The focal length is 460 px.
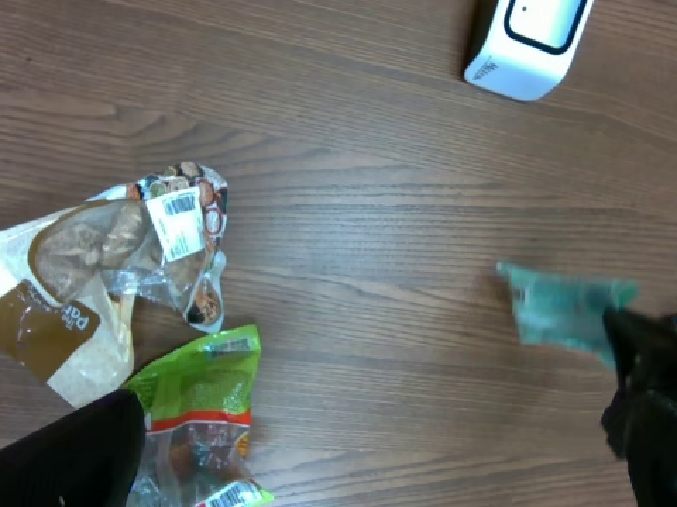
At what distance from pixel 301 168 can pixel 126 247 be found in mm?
164

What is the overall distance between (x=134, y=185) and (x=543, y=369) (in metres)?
0.426

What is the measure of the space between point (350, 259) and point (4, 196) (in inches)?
11.38

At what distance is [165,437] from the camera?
360mm

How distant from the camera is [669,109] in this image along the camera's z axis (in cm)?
51.1

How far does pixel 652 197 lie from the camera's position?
0.503 m

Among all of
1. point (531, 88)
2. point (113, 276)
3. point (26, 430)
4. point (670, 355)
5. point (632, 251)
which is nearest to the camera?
point (670, 355)

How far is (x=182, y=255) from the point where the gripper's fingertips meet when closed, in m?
0.293

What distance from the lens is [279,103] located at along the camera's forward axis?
432 mm

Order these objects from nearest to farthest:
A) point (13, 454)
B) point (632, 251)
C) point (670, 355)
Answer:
point (13, 454), point (670, 355), point (632, 251)

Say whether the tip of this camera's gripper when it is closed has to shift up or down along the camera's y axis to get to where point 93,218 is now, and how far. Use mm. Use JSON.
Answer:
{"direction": "up", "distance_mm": 60}

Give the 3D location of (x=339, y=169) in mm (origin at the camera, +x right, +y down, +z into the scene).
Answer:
(1, -80, 440)

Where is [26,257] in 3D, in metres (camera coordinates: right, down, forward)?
(-0.230, 0.003, 0.357)

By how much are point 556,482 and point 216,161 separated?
478 mm

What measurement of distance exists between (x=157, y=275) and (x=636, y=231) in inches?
19.71

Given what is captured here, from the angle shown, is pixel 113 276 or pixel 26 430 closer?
pixel 113 276

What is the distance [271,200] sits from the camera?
428 millimetres

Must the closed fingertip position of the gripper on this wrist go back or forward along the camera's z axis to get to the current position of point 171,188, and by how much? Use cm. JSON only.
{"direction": "forward", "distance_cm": 26.9}

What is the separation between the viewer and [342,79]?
1.454 ft

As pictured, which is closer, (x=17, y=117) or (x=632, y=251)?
(x=17, y=117)

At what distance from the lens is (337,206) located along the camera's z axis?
43.9cm

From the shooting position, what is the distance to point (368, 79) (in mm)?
448

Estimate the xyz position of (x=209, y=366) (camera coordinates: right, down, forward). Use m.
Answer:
(-0.107, 0.095, 0.394)

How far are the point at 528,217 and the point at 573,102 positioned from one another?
14.4 cm

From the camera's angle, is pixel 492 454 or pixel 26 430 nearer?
pixel 26 430

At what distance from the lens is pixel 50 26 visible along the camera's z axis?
15.80 inches

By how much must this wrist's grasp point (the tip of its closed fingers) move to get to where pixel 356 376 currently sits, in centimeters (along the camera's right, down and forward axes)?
(1.0, 8.3, 34.2)
